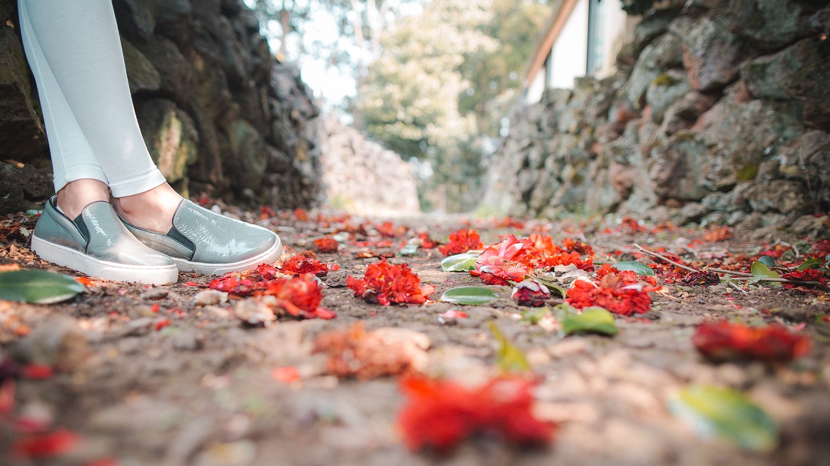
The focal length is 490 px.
Check the length of the red camellia blossom near (x=469, y=412). A rough figure will do. Don't use digits. ninety-one millimetres
Quick one: is the gray slip-on shoe near (x=211, y=242) under 60 millimetres wide? no
Which would the camera see as farther away: the white rubber sole near (x=104, y=266) or the green leaf near (x=725, y=416)? the white rubber sole
From the camera, how far is the twig on ground near (x=731, y=272)? A rough figure will do. Don't use digits. six hundred thirty-six millimetres
